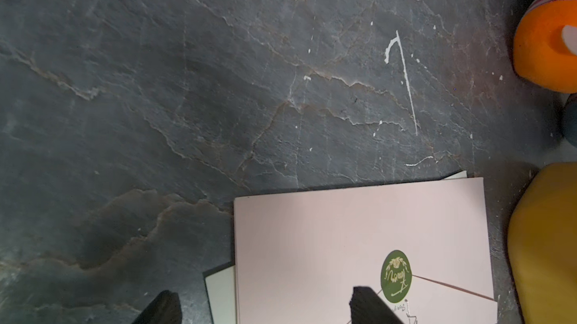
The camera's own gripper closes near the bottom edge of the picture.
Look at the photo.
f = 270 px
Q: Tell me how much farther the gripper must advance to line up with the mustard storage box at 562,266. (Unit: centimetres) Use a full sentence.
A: The fingertips would draw level with the mustard storage box at 562,266 after a forward move of 9 centimetres.
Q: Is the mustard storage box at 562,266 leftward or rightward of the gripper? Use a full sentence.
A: Horizontally, the mustard storage box at 562,266 is offset from the gripper to the right.
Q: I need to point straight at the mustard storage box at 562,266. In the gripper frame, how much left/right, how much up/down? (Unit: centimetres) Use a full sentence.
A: Aligning the claw with the mustard storage box at 562,266 in the gripper frame takes 24 centimetres to the right and 8 centimetres down.
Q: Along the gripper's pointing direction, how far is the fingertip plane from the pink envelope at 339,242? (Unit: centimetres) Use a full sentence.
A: In the gripper's forward direction, the gap from the tips to the pink envelope at 339,242 measures 6 centimetres.
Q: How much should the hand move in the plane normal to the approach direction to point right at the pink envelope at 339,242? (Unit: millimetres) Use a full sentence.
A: In the gripper's frame, pointing the fingers straight at the pink envelope at 339,242 calls for a shift of 44 millimetres to the right and 26 millimetres down.
